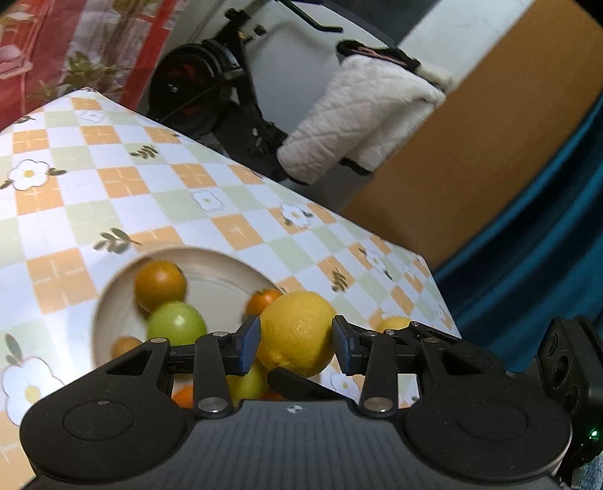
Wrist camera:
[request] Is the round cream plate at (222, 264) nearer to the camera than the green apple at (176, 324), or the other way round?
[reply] the green apple
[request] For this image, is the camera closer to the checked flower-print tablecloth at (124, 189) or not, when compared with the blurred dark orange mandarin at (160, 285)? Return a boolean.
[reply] false
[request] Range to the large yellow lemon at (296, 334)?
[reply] roughly 15.2 cm
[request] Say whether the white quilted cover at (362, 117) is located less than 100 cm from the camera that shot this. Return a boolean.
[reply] true
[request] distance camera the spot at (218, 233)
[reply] roughly 32.5 cm
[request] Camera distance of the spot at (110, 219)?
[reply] roughly 24.0 cm
